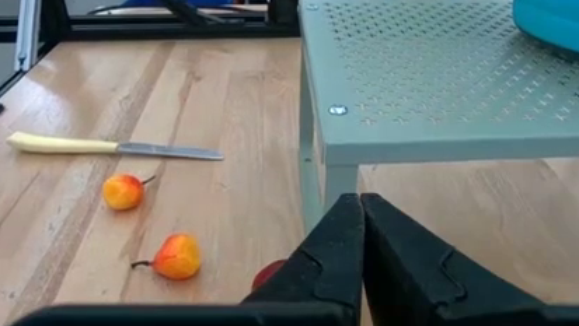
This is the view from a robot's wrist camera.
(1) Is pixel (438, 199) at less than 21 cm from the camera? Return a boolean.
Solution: false
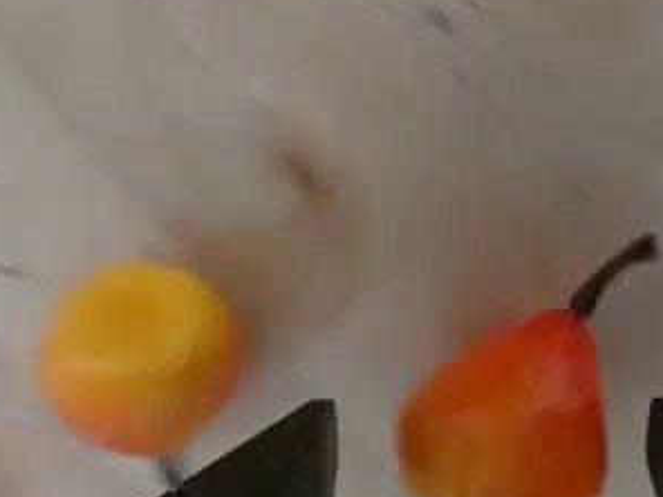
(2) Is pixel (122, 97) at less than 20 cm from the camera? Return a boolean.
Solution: true
